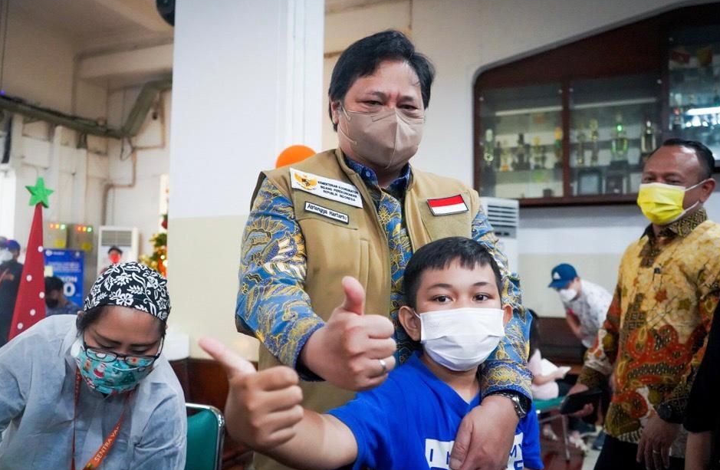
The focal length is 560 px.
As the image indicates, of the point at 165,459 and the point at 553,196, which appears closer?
the point at 165,459

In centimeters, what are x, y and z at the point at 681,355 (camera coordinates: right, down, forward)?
(100, 37, 171)

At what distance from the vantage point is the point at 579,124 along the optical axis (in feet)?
15.6

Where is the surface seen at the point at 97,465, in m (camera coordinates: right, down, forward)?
(-0.70, 0.61, 1.49)

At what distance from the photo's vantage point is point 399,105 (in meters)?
1.17

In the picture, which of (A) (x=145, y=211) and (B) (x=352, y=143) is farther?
(A) (x=145, y=211)

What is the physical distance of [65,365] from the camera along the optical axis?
1.52m

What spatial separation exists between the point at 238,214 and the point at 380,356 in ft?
7.86

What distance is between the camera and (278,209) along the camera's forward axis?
42.4 inches

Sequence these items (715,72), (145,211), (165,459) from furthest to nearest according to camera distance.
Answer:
(145,211), (715,72), (165,459)

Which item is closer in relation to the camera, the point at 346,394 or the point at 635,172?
the point at 346,394

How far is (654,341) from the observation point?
5.78ft

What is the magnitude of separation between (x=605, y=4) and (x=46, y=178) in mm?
6360

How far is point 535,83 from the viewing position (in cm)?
479

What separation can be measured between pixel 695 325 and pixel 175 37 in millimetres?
2933

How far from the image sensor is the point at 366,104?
3.78 feet

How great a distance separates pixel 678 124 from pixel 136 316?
4344mm

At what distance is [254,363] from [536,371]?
1.92 metres

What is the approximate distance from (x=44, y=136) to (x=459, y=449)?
717 cm

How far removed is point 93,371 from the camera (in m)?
1.45

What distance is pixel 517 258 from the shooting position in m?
4.85

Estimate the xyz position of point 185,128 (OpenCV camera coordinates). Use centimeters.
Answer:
(-98, -60, 315)

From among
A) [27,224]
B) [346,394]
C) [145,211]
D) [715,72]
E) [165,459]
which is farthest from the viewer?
[145,211]
